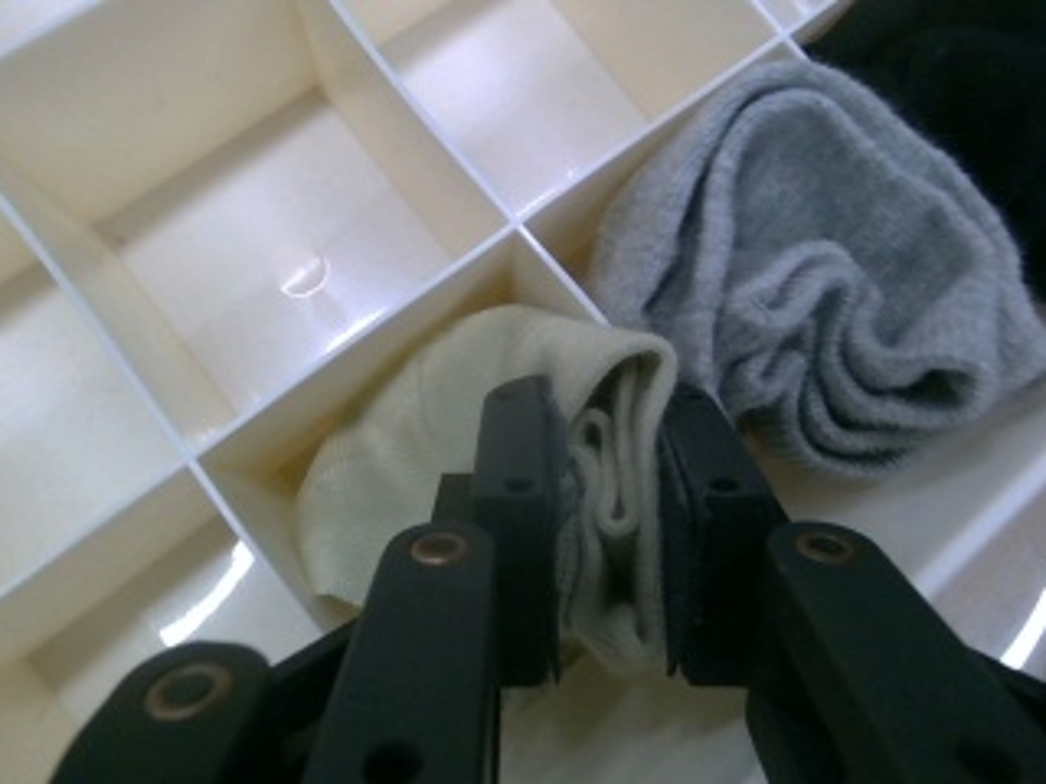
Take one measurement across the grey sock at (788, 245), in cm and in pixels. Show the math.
Real size ≈ 5.4 cm
Opposite edges: (670, 145), (983, 412)
Size in pixels = √((983 − 670)² + (412 − 145)²) = 411 px
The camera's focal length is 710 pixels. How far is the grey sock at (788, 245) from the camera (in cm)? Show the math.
Distance from the camera = focal length × real size / size in pixels = 710 × 5.4 / 411 = 9.3 cm
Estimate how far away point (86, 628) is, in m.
0.134
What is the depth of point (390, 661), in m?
0.054
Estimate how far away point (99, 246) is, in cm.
13.7
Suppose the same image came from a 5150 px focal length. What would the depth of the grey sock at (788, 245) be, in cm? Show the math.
Distance from the camera = focal length × real size / size in pixels = 5150 × 5.4 / 411 = 67.7 cm
